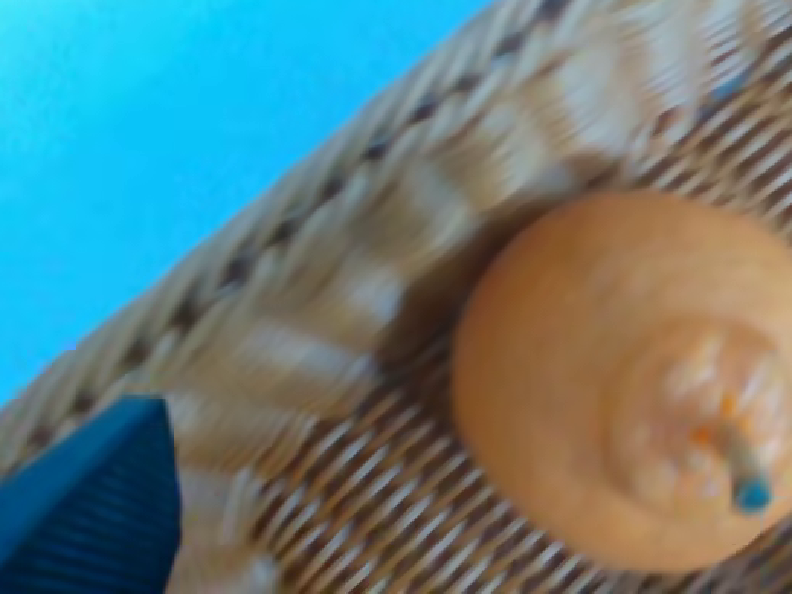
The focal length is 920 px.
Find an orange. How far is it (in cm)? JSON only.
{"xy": [635, 380], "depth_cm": 17.1}
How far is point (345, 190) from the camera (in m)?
0.16
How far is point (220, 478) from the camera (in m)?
0.22
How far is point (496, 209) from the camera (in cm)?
20.5
